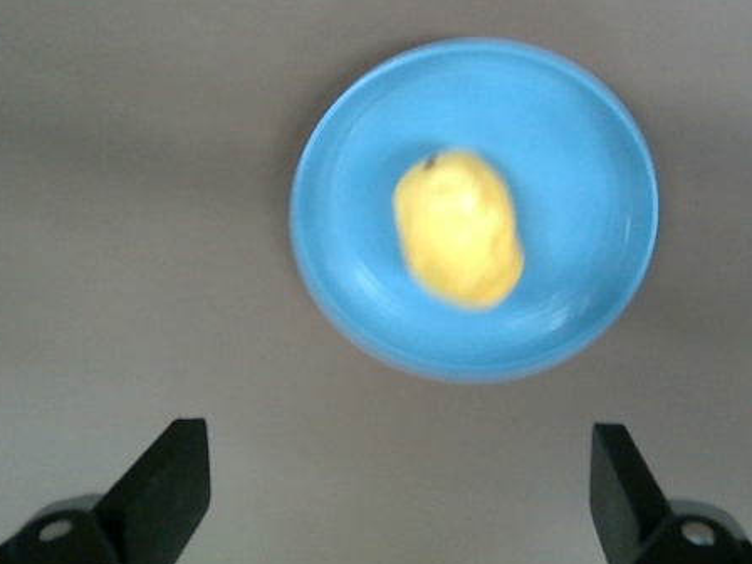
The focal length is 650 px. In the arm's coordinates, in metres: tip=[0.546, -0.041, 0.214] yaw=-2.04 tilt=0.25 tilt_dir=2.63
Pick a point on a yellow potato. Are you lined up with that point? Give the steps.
Yellow potato: pixel (454, 210)
Spot straight below the gripper: (427, 194)
Offset right in the image ~ 0.013 m
Offset up in the image ~ -0.007 m
Image right, in the arm's axes = (cos(yaw), sin(yaw)) = (cos(-2.04), sin(-2.04)) = (-0.452, -0.892)
Image up, in the arm's axes = (-sin(yaw), cos(yaw)) = (0.892, -0.452)
Move = offset right * image right + offset up * image up = 0.013 * (-0.452, -0.892) + (-0.007) * (0.892, -0.452) = (-0.012, -0.008) m
New position = tip + move = (0.546, -0.041) + (-0.012, -0.008) = (0.534, -0.049) m
Length of the move = sqrt((-0.012)**2 + (-0.008)**2) = 0.014 m
Lined up (within 0.02 m)? 0.014 < 0.02, so yes
